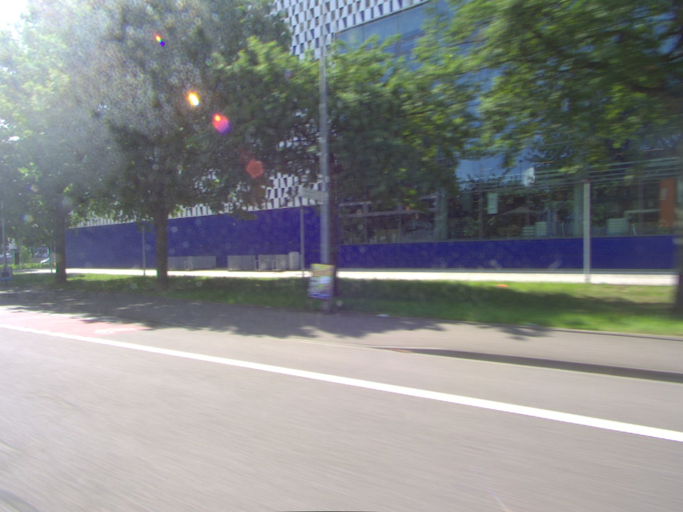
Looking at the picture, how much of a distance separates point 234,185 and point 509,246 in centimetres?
1758

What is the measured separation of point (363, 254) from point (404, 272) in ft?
15.2

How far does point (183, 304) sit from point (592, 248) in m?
21.2

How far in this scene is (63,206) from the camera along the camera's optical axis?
2561 centimetres

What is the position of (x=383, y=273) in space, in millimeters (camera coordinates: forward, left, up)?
(26294, -2608, -1048)

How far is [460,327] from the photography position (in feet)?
28.7

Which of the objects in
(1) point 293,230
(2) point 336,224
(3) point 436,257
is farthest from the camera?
(1) point 293,230

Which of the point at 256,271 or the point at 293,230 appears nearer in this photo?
the point at 256,271

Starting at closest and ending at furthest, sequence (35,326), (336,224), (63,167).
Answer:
(35,326), (336,224), (63,167)

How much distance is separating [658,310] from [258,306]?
10.8 meters

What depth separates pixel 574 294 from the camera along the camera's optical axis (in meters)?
14.8

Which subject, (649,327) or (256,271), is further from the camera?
(256,271)

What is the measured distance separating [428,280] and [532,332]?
11.6m

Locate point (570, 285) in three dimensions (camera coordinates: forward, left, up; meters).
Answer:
(16.41, -8.79, -1.08)

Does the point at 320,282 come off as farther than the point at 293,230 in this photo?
No

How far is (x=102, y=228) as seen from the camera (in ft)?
156

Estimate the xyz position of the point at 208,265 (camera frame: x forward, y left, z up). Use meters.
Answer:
(38.79, 12.52, -0.85)

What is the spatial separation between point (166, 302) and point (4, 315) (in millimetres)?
4704

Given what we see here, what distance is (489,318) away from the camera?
910 cm

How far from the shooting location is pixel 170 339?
27.6 feet

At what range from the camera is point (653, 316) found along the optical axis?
10.3 meters

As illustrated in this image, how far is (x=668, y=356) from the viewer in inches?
244

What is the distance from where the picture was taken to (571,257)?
2393cm
